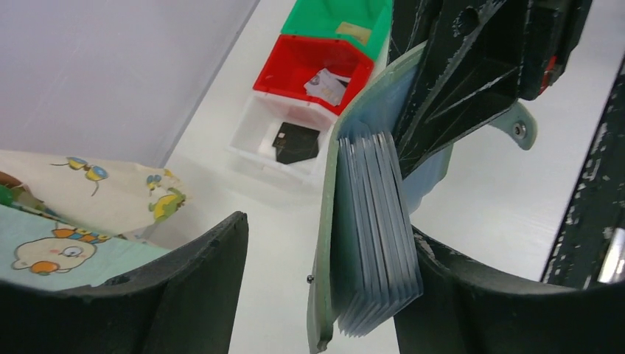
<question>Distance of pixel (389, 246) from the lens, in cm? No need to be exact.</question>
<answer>Pixel (389, 246) sits about 10 cm away.</answer>
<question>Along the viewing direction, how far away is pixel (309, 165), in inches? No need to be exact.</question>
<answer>I'd estimate 22 in.</answer>
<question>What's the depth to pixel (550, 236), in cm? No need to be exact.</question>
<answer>Roughly 41 cm.</answer>
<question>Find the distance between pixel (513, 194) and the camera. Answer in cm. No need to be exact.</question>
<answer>About 44 cm.</answer>
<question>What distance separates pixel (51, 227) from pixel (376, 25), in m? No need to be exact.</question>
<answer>0.55 m</answer>
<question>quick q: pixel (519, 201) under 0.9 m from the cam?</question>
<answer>Yes</answer>
